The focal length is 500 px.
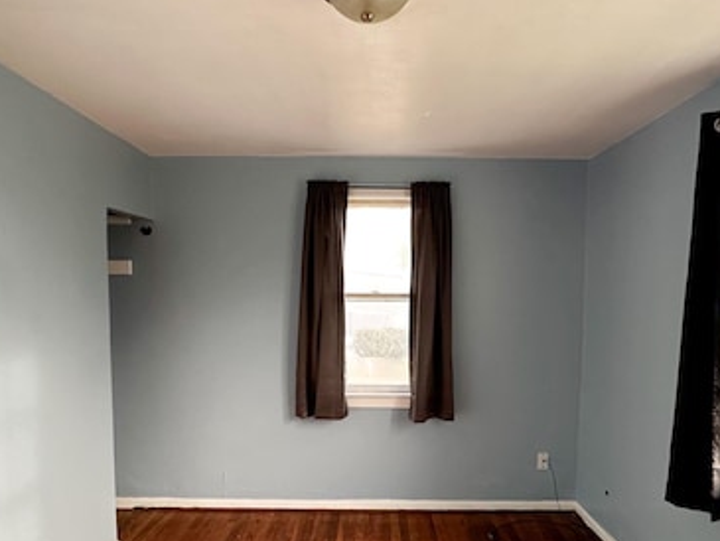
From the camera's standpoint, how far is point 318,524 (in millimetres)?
3103

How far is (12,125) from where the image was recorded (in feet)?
7.07

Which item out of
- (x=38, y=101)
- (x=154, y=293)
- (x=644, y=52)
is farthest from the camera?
(x=154, y=293)

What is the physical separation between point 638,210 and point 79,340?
3034 mm

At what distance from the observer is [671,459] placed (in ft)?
6.41

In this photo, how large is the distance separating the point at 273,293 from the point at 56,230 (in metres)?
1.36

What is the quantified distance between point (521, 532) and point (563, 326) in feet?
4.55

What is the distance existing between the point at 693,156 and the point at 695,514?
1.59 metres

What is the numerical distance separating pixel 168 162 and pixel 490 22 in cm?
245

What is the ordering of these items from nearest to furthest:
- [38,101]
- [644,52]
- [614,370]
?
[644,52] < [38,101] < [614,370]

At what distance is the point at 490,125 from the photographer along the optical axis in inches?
109

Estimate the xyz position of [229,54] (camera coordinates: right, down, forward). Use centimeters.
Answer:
(-48, -78, 198)

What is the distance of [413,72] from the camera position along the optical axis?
83.4 inches

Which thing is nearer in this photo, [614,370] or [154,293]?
[614,370]

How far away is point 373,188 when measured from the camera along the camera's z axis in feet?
11.3

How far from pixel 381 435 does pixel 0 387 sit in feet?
7.23

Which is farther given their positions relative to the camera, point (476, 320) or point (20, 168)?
point (476, 320)

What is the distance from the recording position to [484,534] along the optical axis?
2.95m

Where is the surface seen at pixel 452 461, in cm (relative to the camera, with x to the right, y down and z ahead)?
(65, 135, 332)

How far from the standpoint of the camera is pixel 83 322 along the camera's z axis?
2588 millimetres

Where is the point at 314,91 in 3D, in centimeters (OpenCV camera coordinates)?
(-20, -77, 234)

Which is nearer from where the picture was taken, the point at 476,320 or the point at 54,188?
the point at 54,188

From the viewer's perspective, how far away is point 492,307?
3.40 metres
